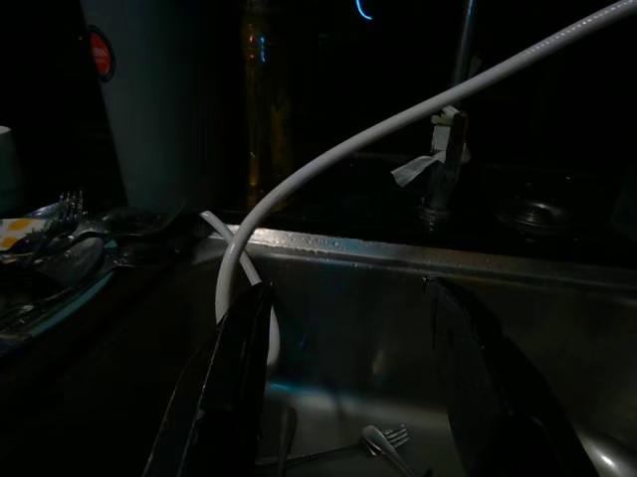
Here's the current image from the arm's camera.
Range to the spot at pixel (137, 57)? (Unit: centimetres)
36.2
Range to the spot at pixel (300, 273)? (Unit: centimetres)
43.9
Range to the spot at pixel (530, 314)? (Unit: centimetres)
40.8
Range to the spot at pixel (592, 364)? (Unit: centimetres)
41.0
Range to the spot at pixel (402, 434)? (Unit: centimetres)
46.3
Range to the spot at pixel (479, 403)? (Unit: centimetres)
7.5
